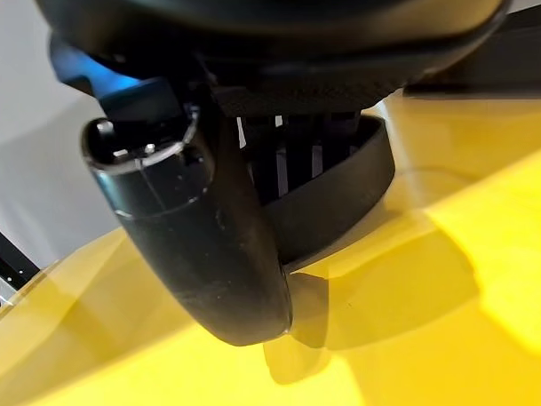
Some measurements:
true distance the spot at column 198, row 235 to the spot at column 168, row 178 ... 16 millimeters.
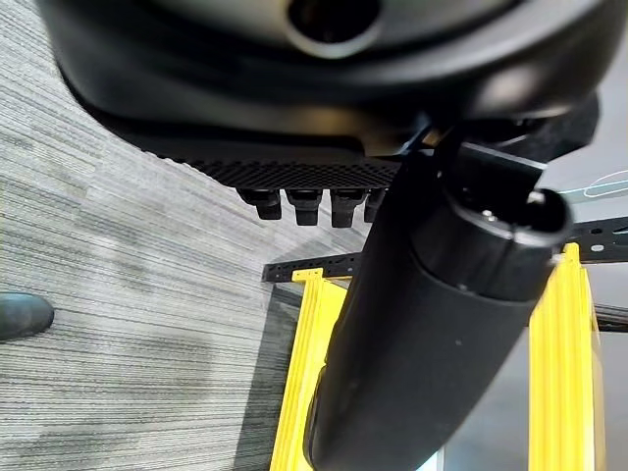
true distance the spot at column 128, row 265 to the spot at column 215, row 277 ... 166 millimeters.
